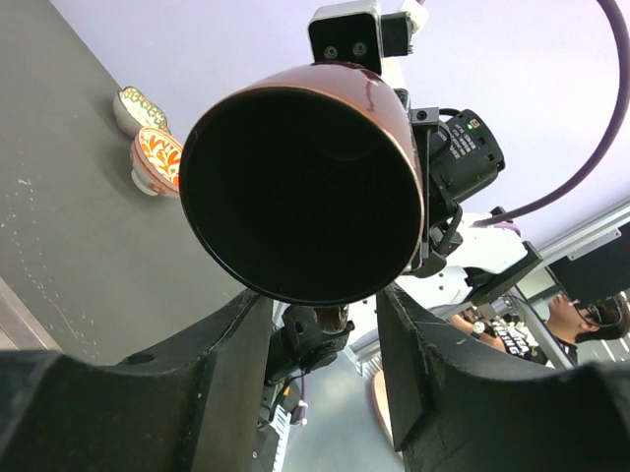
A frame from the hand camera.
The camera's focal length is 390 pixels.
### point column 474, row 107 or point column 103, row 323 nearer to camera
Point column 103, row 323

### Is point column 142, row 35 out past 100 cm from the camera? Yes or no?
No

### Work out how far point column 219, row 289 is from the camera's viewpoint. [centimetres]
58.6 cm

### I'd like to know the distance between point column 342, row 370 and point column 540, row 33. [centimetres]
71.1 cm

